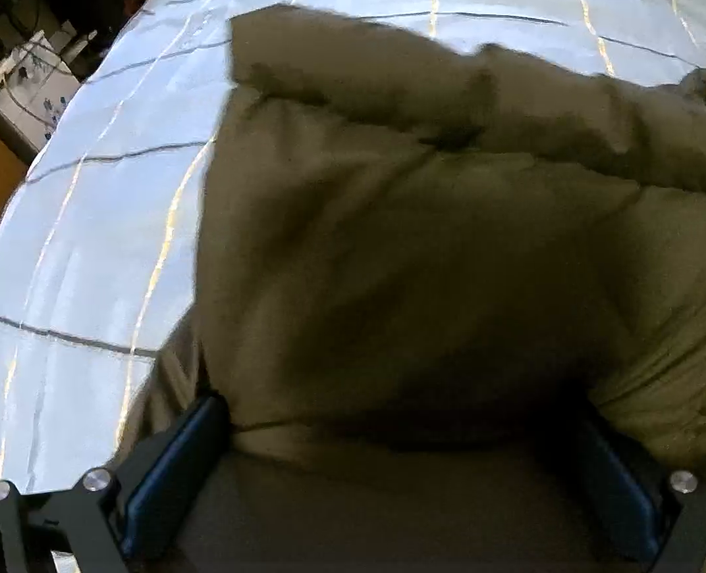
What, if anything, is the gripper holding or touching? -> Dark olive-brown fabric
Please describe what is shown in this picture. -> A two-fingered gripper is positioned at a dark olive-brown piece of fabric lying on a pale blue surface with dark and yellow lines.
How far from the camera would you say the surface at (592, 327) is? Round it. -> 9 centimetres
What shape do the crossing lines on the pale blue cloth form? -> The crossing lines form roughly rectangular checks.
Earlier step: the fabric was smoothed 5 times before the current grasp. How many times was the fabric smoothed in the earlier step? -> The fabric was smoothed 5 times.
